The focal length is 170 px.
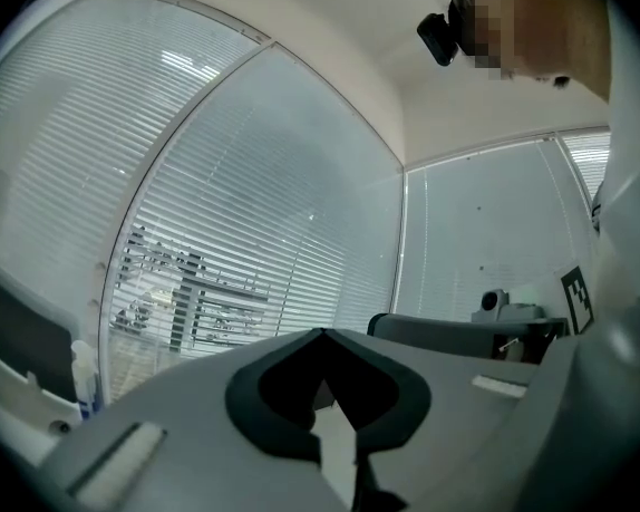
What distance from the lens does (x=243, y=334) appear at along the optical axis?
453mm

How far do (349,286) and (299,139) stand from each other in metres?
0.642

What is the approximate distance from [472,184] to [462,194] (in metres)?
0.094

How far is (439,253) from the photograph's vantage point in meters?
0.855

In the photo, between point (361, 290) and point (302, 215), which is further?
point (361, 290)

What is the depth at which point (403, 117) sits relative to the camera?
1.256 metres

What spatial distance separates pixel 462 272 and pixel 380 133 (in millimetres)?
1020

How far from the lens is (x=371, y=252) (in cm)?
84.4

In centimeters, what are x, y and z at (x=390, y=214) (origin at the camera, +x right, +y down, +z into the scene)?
(44.0, -25.5, 97.8)

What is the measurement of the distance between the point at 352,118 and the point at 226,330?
114.1 centimetres

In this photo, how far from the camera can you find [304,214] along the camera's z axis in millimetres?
588

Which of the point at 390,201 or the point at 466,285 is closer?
the point at 466,285

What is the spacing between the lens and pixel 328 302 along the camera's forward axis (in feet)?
2.151

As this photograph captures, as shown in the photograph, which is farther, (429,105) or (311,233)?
(429,105)

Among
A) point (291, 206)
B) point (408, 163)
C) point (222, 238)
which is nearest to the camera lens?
point (222, 238)

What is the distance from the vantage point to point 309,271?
601 mm

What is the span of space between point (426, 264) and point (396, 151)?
87.5 centimetres

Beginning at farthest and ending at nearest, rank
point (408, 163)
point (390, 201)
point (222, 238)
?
point (408, 163) → point (390, 201) → point (222, 238)

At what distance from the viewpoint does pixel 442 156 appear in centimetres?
93.2

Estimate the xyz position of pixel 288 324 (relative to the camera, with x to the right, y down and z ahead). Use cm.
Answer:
(-10.7, 23.1, 54.5)

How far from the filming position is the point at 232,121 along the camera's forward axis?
40.8 cm

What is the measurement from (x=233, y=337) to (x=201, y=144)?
56.0 cm

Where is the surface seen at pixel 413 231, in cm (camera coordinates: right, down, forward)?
(61.5, -15.9, 101.8)
